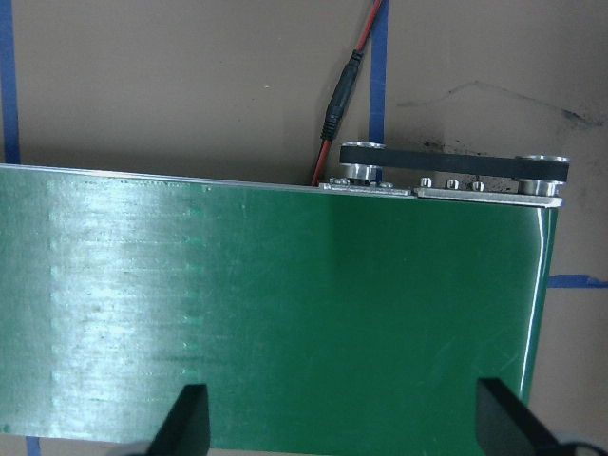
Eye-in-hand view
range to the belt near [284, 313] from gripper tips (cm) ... 8.6
